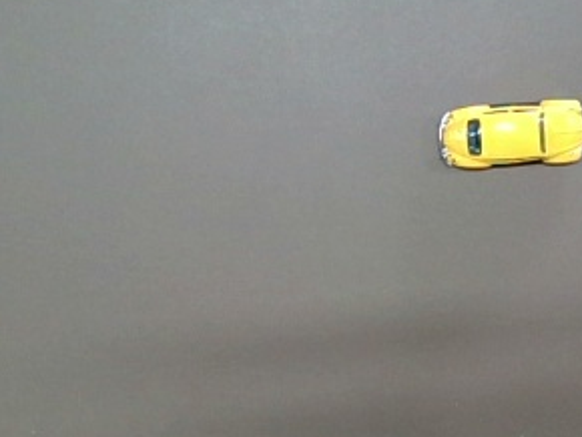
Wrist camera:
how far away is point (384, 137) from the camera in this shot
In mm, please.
approx. 594 mm
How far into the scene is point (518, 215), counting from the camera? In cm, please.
approx. 59.0 cm
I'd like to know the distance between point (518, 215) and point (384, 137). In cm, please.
approx. 12.1 cm
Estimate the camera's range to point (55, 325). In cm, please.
approx. 63.7 cm
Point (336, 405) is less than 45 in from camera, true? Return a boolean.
true
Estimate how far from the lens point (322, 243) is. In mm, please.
approx. 608 mm
